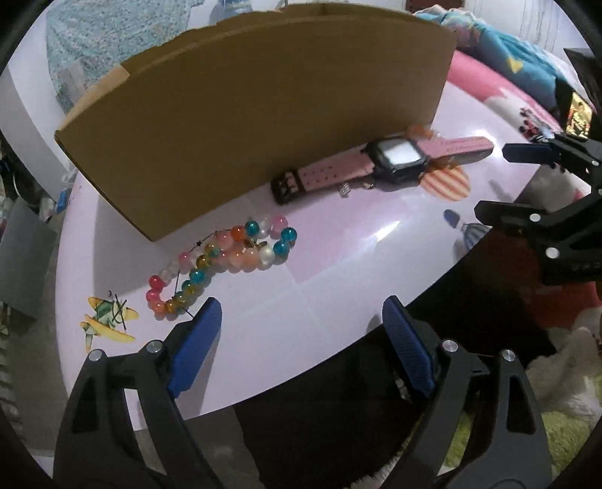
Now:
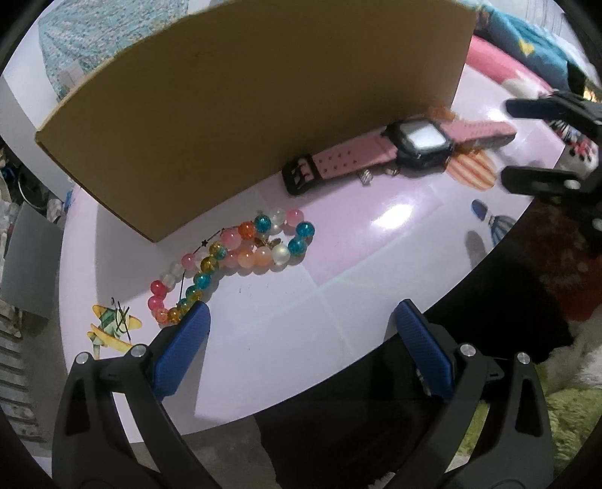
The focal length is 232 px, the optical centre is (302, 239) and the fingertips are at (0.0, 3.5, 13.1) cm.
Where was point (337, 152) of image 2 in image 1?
[320, 167]
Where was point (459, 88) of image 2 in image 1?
[440, 109]
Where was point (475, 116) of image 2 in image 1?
[453, 133]
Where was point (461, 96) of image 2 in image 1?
[441, 115]
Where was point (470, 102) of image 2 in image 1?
[450, 119]
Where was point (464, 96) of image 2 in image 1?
[445, 114]
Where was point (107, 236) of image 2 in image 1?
[106, 234]
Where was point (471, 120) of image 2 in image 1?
[448, 137]
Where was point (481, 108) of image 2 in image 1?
[460, 126]
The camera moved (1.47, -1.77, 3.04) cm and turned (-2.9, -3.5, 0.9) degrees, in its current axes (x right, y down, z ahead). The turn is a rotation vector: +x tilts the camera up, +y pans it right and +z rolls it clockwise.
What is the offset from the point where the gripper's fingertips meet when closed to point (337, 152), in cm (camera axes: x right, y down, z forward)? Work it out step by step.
Same point in image 1: (320, 167)
Lens distortion: small
Corrected for the turn = (320, 167) rotated by (2.9, 3.5, -0.9) degrees = (334, 153)
Shift in x = 334 - 337 = -3 px, too small to triangulate
Depth by eye ~ 12.8 cm
Right of the camera ~ 2.0 cm
Down from the camera ~ -5.1 cm
From the fingertips = (right, down, depth) - fingertips = (2.0, -5.1, 12.8) - (0.0, 3.5, 13.1) = (2.0, -8.6, -0.3) cm
Between the fingers? no
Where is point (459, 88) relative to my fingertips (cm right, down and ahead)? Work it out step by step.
Same point in image 1: (440, 109)
Lens distortion: too large to triangulate
Depth by eye ~ 16.5 cm
Right of the camera ~ 16.9 cm
Down from the camera ~ -16.2 cm
From the fingertips = (right, down, depth) - fingertips = (16.9, -16.2, 16.5) - (0.0, 3.5, 13.1) = (16.9, -19.7, 3.4) cm
Between the fingers? no
